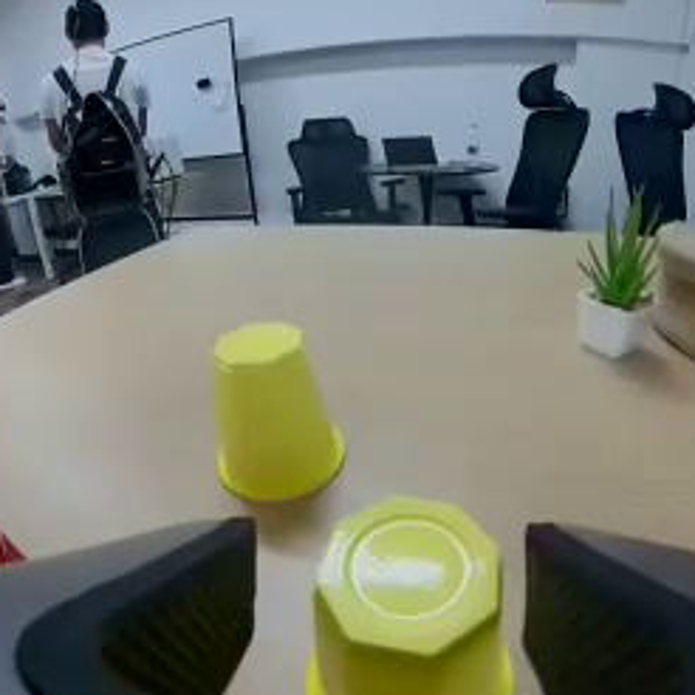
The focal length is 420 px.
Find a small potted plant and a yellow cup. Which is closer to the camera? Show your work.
Small potted plant: at (620, 278), depth ≈ 30.3 cm
Yellow cup: at (281, 444), depth ≈ 20.3 cm
Depths: 20.3 < 30.3
Closer to the camera: yellow cup
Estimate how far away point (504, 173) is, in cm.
253.4
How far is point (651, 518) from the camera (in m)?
0.182
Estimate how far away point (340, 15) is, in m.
2.271
